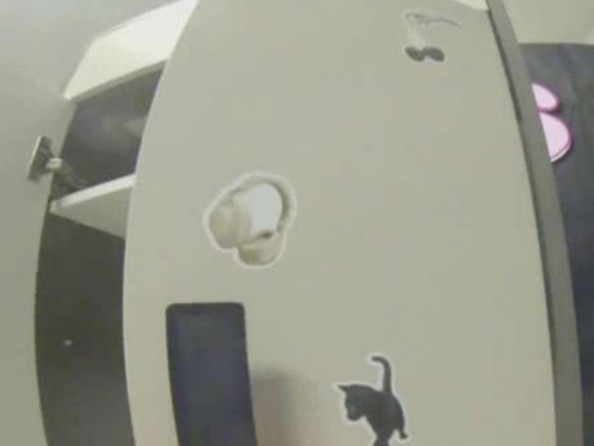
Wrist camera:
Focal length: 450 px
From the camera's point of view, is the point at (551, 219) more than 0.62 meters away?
Nope.

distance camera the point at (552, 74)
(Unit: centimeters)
About 81.2 centimeters.

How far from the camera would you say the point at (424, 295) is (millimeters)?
About 241 millimeters.

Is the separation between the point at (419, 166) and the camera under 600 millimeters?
Yep.

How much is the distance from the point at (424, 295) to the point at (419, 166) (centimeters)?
About 9.5 centimeters.

